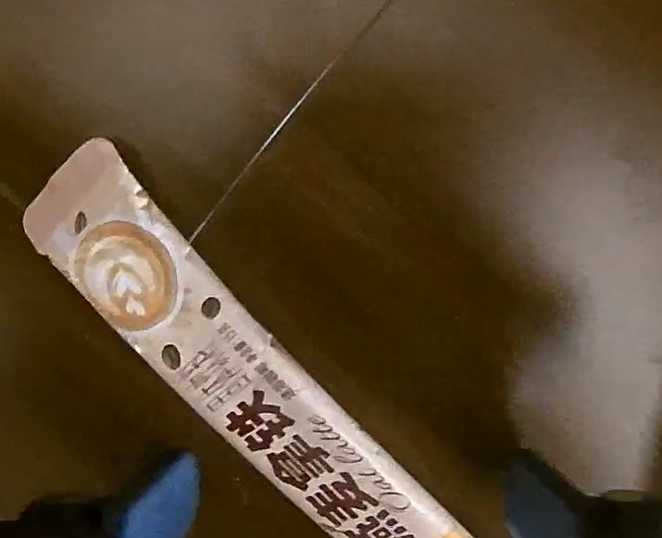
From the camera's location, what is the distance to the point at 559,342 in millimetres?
139

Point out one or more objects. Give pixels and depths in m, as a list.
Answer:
- coffee sachet (266, 381): 0.140 m

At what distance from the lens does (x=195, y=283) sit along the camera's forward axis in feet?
0.446

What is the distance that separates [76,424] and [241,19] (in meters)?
0.096

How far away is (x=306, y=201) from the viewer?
0.133 metres

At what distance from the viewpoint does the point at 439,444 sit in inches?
5.77

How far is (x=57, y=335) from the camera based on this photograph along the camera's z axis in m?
0.145

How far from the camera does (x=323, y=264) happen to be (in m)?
0.136

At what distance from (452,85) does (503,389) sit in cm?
6.4

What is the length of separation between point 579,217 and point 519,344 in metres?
0.029

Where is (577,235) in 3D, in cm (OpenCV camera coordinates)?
(4.9, -0.7, 13.2)

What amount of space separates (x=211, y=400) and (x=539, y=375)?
0.069m

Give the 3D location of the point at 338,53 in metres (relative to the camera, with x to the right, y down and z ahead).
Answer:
(0.001, -0.040, 0.125)

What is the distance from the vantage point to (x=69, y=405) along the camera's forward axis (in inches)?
5.88

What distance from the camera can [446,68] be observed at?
0.124 meters
